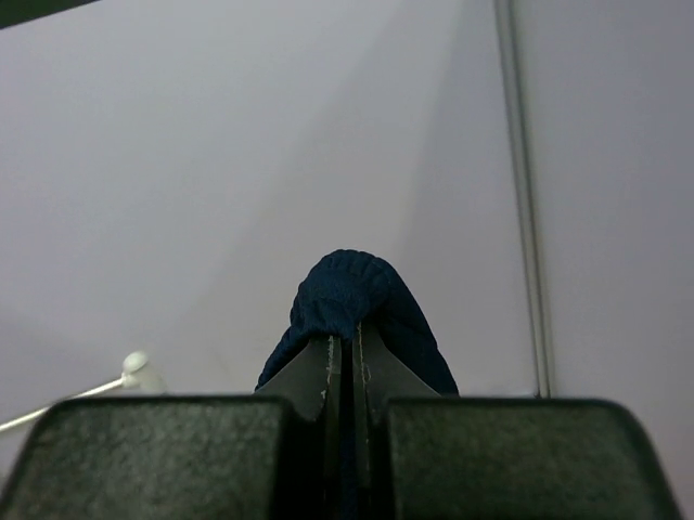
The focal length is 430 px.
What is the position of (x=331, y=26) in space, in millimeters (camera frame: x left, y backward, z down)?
(30, -633, -358)

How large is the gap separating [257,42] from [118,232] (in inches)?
15.31

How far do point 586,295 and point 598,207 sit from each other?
0.171 meters

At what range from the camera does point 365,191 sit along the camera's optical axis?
2.418ft

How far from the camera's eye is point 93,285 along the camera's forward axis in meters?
0.754

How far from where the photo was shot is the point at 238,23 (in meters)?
0.620

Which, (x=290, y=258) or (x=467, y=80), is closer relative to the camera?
(x=467, y=80)

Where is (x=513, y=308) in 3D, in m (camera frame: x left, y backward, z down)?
(-0.333, -0.871, 0.090)

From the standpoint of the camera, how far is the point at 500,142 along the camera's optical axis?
72.5 cm

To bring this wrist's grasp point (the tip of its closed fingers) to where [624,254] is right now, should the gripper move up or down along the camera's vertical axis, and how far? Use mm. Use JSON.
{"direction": "up", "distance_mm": 33}

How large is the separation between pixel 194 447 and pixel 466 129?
74.9 centimetres

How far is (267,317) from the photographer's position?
81.8cm

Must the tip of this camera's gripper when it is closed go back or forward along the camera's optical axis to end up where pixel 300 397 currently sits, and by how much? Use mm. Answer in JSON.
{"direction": "back", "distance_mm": 73}

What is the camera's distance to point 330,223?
75.4 centimetres

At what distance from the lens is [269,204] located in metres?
0.729

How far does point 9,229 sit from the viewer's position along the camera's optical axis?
2.293 ft

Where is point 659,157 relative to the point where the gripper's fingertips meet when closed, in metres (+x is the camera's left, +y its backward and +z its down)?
(-0.339, -0.310, -0.137)

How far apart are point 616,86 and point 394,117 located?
316 millimetres

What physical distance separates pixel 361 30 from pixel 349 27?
0.019 meters

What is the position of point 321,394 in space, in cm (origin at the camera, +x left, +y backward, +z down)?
(0.5, -7.8, 2.4)

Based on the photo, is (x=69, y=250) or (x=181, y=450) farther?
(x=69, y=250)

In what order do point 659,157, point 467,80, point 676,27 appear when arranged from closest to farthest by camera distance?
point 676,27 < point 659,157 < point 467,80

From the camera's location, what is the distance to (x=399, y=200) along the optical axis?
75.0cm

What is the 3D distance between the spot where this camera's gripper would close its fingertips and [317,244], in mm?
623

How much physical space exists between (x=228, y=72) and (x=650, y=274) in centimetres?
64.8

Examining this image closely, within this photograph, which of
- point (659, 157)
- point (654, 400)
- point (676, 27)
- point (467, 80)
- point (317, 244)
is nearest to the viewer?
point (676, 27)

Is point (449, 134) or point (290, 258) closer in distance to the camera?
point (449, 134)
